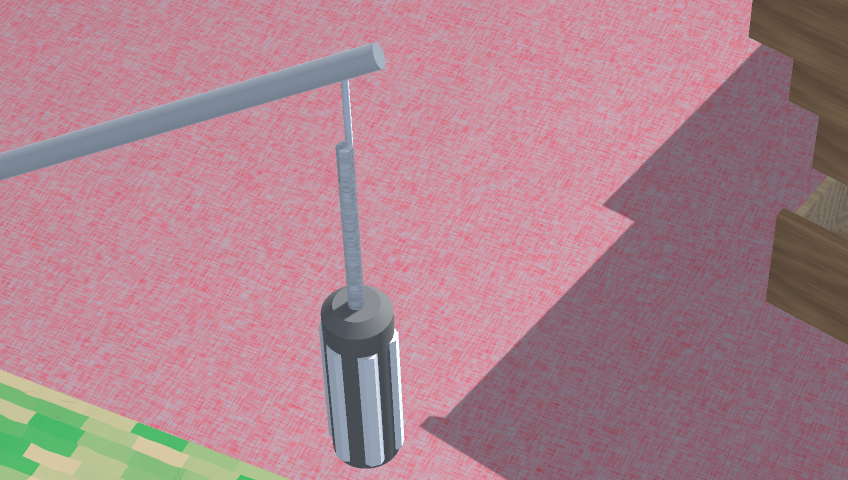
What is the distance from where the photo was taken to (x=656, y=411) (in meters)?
2.16

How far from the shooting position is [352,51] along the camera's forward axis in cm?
48.4

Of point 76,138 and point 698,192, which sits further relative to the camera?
point 698,192

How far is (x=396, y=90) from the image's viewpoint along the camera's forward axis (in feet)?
8.14

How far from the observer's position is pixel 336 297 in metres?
0.55

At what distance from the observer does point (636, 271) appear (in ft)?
7.50

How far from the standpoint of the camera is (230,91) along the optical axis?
19.47 inches

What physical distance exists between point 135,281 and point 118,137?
1807 mm

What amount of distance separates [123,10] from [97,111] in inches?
6.66

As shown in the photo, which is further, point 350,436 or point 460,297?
point 460,297

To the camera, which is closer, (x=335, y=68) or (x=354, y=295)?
(x=335, y=68)

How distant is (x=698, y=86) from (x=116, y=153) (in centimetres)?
65.0

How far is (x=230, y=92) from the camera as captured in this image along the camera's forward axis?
49.4 cm

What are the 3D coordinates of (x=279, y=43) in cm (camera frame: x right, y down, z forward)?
(-16.6, -22.6, 253.8)

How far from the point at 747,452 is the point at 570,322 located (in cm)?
23.4

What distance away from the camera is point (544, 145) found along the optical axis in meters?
2.42

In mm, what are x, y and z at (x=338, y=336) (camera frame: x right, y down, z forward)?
(-21, 24, 541)

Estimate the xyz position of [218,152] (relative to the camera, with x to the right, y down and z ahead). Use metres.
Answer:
(-0.225, -0.096, 2.421)

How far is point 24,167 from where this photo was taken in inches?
20.32

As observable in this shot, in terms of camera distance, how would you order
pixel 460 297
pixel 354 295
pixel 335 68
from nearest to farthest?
pixel 335 68, pixel 354 295, pixel 460 297

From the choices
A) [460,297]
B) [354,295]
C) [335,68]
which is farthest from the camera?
[460,297]

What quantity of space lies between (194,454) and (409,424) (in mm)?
1125

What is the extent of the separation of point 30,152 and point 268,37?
2044mm
